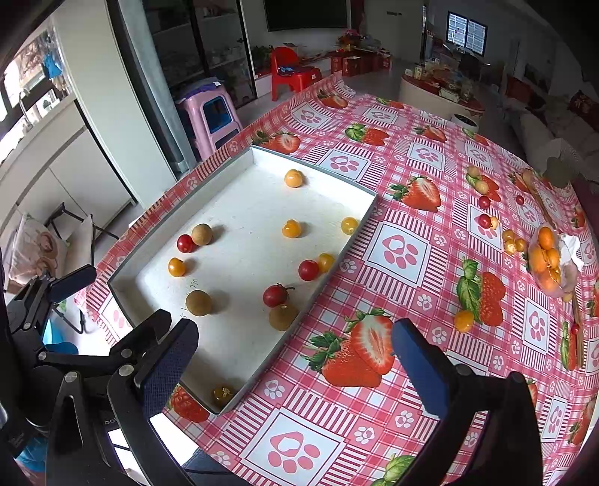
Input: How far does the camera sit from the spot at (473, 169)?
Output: 0.305 m.
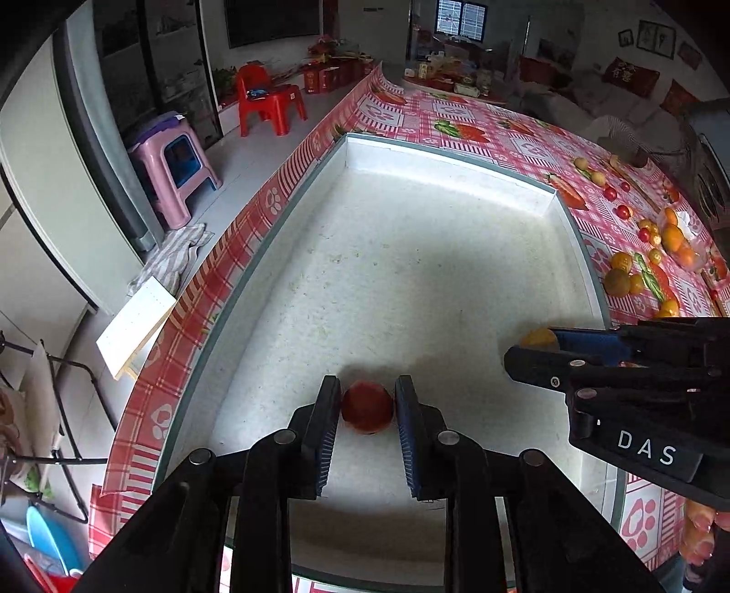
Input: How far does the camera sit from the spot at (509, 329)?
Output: 0.155 m.
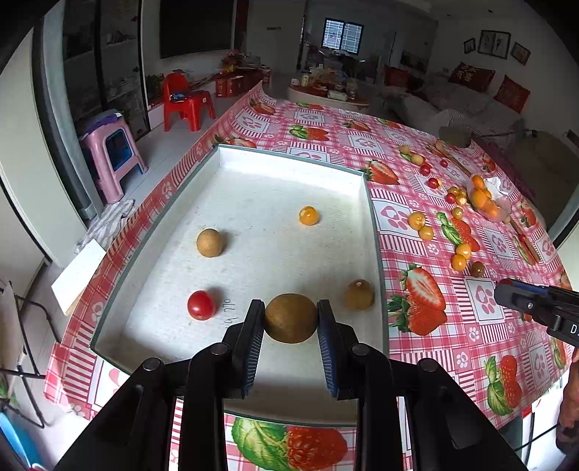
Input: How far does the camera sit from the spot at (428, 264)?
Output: 0.240 m.
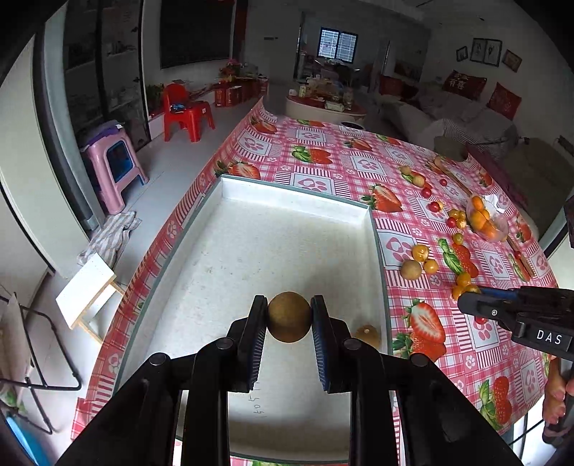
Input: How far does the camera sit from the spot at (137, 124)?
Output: 1.332 m.
